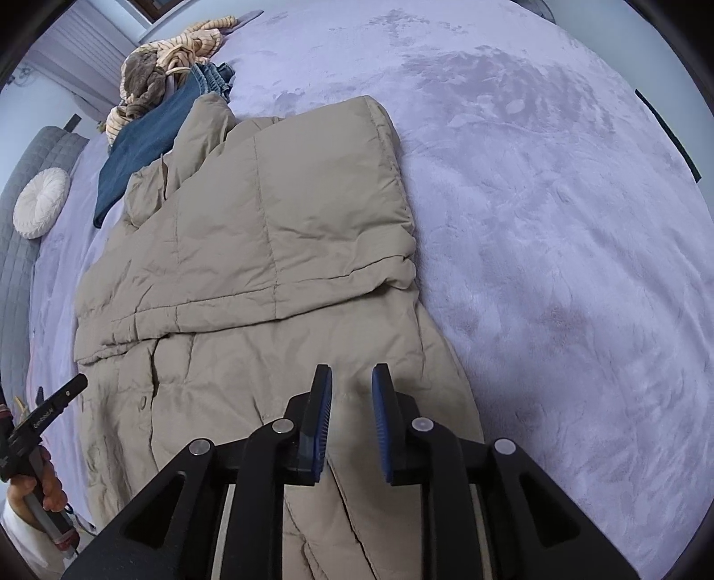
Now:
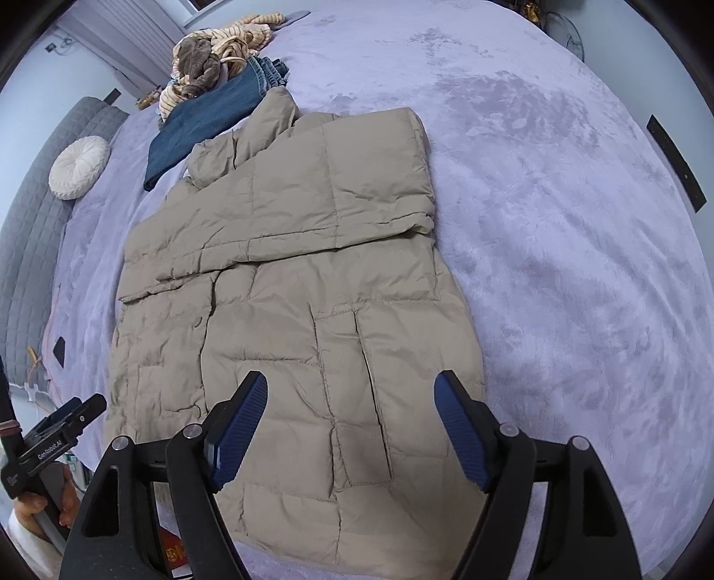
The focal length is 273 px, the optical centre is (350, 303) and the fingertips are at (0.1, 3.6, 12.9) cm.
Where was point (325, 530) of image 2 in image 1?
out of view
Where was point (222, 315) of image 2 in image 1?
[164, 400]
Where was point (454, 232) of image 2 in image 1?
[446, 272]
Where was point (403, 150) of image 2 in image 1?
[363, 159]
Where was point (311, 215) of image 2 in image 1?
[242, 271]
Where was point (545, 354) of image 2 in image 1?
[570, 434]
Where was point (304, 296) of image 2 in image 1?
[246, 387]
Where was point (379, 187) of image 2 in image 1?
[331, 220]
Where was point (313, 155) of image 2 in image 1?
[242, 180]
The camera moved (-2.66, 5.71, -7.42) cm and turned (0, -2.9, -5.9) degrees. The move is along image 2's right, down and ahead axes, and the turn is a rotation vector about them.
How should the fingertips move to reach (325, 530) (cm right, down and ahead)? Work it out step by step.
Match in image 1: out of view, so can't triangulate
Depth by eye ≈ 17.9 cm
Right of the camera ≈ -2.2 cm
Down from the camera ≈ 20.2 cm
From the fingertips = (right, down, depth) - fingertips = (-2.2, 20.2, 17.9) - (0.1, 3.6, 12.9) = (-2.3, 16.6, 5.0) cm
If I closed now, would that point be between the fingertips? no
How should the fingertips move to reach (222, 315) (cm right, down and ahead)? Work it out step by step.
Match in image 1: (164, 400)
Lens distortion: too large to triangulate
Depth by eye ≈ 27.8 cm
Right of the camera ≈ -14.0 cm
Down from the camera ≈ 1.3 cm
From the fingertips = (right, down, depth) - fingertips = (-14.0, 1.3, 27.8) - (0.1, 3.6, 12.9) = (-14.1, -2.3, 14.9) cm
If I closed now, would that point be between the fingertips? no
